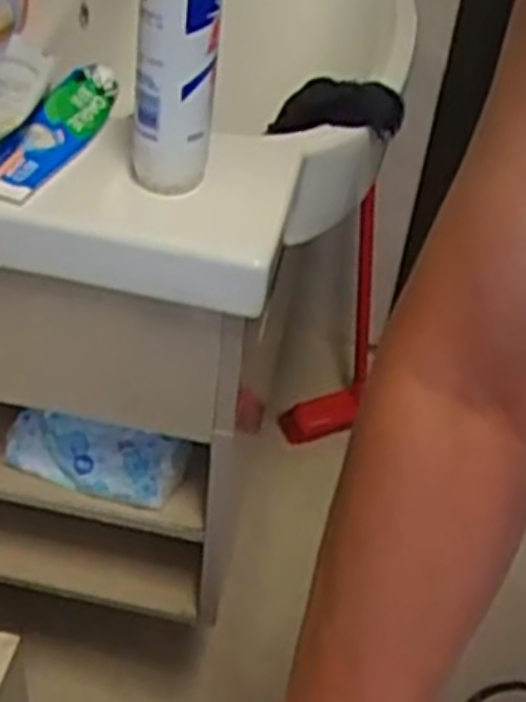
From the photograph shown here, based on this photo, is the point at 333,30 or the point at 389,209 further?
the point at 389,209

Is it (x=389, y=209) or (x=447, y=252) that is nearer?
(x=447, y=252)

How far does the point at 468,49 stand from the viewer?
5.009 feet

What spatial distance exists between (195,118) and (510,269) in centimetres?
43.7

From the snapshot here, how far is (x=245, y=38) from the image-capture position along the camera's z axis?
1.176 metres

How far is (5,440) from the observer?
101.1cm

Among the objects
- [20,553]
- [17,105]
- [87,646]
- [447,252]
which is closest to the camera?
[447,252]

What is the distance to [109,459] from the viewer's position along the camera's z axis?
3.210 feet

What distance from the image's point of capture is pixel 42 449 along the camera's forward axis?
989 millimetres

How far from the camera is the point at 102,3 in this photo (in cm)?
113.3

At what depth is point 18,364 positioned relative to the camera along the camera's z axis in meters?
0.891

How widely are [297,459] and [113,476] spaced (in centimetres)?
63.8

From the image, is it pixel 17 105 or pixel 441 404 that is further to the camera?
pixel 17 105

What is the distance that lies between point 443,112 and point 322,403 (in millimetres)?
529

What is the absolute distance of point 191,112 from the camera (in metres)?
0.735

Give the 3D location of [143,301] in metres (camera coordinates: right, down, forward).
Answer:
(-0.098, -0.040, 0.785)

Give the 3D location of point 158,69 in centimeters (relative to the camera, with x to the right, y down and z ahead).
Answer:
(-7.6, -20.5, 69.8)

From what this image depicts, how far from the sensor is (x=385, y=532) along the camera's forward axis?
0.402m

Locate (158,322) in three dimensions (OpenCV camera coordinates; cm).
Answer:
(-8.7, -2.4, 79.8)

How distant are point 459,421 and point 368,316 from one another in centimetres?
135.3

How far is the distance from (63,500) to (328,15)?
710 mm

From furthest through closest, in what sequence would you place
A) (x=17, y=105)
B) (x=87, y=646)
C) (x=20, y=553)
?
(x=87, y=646) → (x=20, y=553) → (x=17, y=105)

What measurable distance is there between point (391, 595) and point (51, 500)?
661mm
